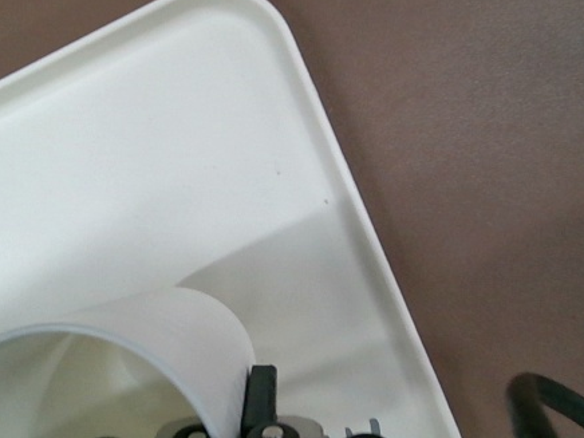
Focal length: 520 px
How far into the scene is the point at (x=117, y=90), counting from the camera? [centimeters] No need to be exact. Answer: approximately 20 centimeters
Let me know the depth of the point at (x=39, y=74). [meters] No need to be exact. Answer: approximately 0.20 meters
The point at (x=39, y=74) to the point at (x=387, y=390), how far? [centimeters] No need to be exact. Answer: approximately 18 centimeters
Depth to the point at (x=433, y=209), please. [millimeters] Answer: approximately 195 millimeters
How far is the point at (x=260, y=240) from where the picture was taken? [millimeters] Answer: approximately 202 millimeters
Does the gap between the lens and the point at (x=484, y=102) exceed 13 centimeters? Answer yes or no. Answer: yes
